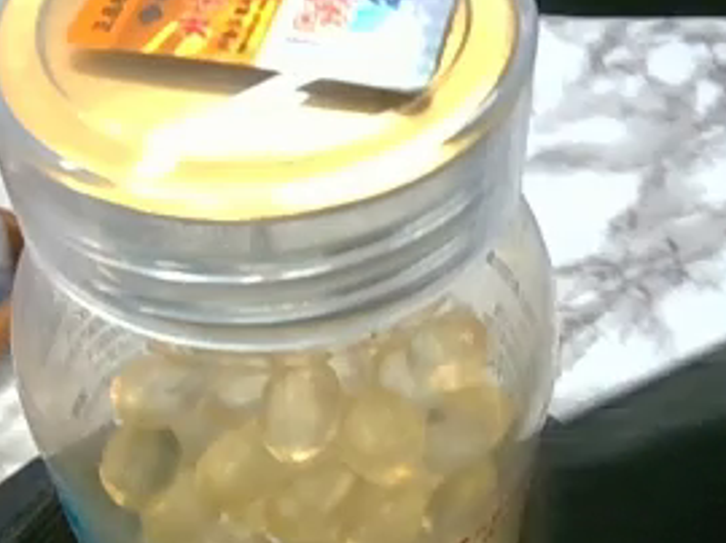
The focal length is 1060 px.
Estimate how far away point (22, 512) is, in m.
0.103
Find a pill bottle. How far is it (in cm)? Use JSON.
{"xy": [283, 302], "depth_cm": 6.8}
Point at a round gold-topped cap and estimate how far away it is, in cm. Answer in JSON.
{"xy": [157, 135], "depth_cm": 6.3}
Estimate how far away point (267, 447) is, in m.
0.078
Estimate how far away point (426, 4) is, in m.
0.069
